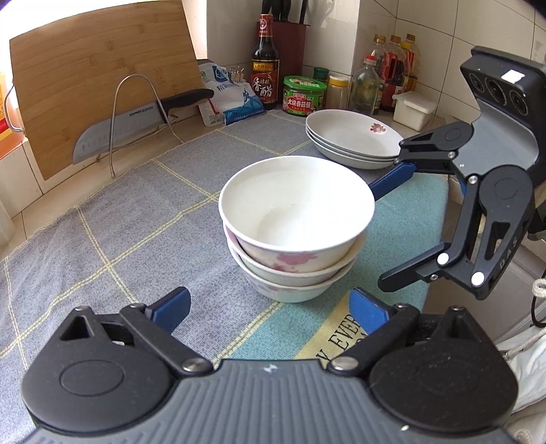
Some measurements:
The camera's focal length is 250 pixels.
**Camera distance of pixel <220, 187>? Measure in m. Roughly is fine. Leave out the unit.**
0.33

**Find the depth of pixel <286, 81>. Measure in m. Roughly is fine. Leave out the unit.**
0.51

**How much is the distance from pixel <286, 81> to pixel <441, 231>? Measure in m. Roughly is fine. Leave out the unit.**
0.45

